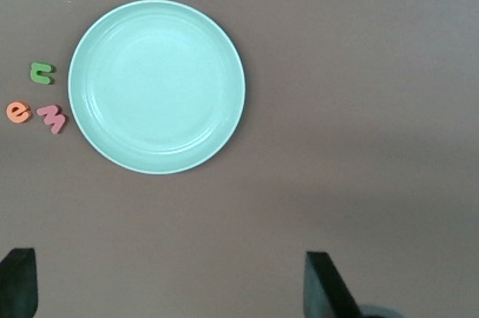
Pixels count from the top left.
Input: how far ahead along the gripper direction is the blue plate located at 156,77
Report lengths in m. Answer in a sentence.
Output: The forward offset of the blue plate located at 156,77 from the gripper's fingertips along the approach axis is 0.372 m.
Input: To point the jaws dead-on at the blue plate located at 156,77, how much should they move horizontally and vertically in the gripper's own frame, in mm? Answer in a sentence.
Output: The sideways and vertical offset from the gripper's axis to the blue plate located at 156,77 is 41 mm left and 39 mm up.
